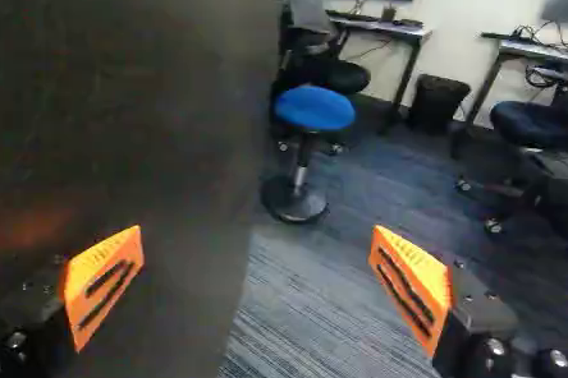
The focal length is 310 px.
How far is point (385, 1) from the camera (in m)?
2.51
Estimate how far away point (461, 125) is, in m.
2.51
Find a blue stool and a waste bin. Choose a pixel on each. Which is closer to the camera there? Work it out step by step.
Blue stool: at (314, 109), depth ≈ 120.2 cm
Waste bin: at (438, 101), depth ≈ 238.3 cm
Depths: 120.2 < 238.3
Answer: blue stool
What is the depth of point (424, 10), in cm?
238.2
